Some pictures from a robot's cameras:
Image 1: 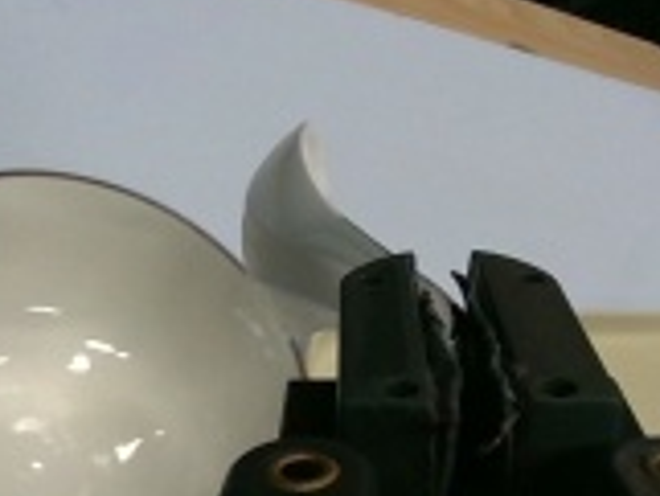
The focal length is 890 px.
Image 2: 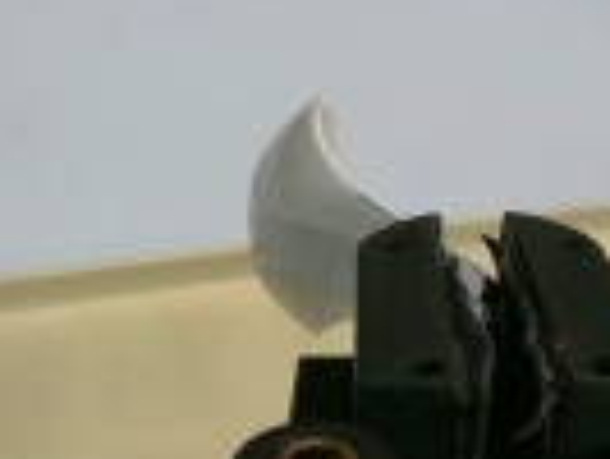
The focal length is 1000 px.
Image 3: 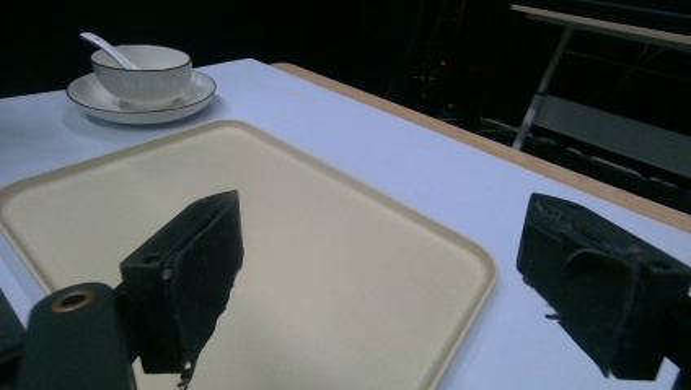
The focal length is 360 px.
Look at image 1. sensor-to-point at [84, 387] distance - 25.0 centimeters
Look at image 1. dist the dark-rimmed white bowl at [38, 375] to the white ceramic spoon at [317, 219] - 11.8 centimeters
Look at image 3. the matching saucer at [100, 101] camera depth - 46.1 centimeters
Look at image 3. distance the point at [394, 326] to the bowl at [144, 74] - 40.5 centimeters
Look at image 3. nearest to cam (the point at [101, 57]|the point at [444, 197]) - The point at [444, 197]
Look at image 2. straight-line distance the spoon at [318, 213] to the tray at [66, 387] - 16.7 centimeters
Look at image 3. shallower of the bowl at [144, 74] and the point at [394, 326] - The point at [394, 326]
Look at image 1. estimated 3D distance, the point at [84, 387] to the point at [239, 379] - 4.4 centimeters
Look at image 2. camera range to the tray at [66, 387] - 30.5 centimeters
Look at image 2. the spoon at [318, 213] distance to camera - 16.4 centimeters
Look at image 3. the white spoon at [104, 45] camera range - 45.4 centimeters
